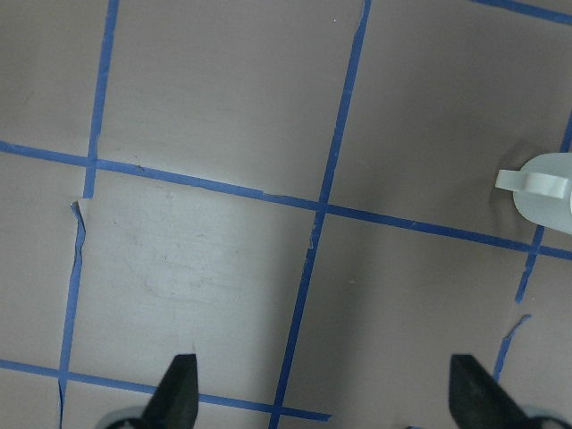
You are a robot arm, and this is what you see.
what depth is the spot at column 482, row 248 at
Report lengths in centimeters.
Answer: Around 45.5 centimeters
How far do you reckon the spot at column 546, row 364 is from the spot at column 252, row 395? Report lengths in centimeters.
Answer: Around 34.3 centimeters
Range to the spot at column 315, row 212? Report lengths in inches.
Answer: Around 17.4 inches
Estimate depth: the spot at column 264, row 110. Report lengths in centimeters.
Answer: Around 42.3 centimeters
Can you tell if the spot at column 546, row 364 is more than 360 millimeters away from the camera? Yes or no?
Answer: Yes
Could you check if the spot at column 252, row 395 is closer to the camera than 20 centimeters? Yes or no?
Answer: No
